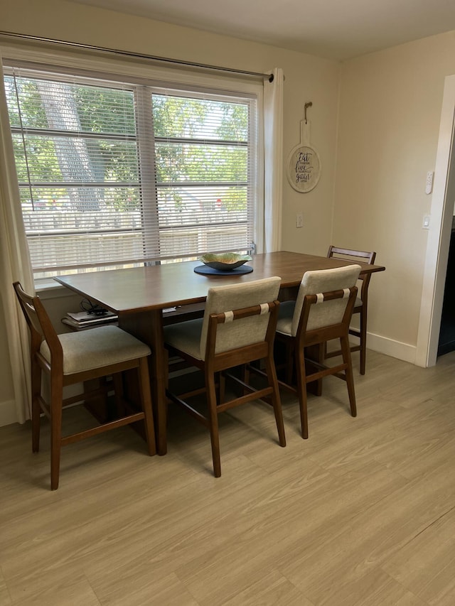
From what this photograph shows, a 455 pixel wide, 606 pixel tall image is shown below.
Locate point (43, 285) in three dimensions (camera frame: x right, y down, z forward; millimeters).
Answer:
(-1156, -112, 2742)

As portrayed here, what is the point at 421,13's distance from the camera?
8.82 ft

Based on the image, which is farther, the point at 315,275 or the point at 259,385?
the point at 259,385

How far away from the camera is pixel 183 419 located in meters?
2.71

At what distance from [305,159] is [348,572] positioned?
122 inches

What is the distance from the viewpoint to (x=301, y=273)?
263cm

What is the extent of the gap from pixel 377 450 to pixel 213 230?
6.55 ft

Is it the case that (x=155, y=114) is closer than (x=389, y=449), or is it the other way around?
(x=389, y=449)

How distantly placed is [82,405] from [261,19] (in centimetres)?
280

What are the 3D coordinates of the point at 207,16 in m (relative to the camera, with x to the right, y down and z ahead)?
(-0.12, -1.81, 2.76)

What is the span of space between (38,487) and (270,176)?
264 cm

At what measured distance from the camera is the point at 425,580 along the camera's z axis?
5.21 ft

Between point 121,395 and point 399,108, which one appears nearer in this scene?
point 121,395

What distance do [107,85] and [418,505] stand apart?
2.92 meters

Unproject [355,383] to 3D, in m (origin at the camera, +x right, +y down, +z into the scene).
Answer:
(0.93, 0.59, 3.19)

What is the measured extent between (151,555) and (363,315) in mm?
2213

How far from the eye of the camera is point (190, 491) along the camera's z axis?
6.78ft

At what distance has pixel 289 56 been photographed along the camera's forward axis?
11.4 feet

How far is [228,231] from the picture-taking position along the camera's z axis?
3.57 m

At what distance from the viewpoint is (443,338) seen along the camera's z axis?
3670mm

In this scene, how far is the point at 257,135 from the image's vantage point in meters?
3.47
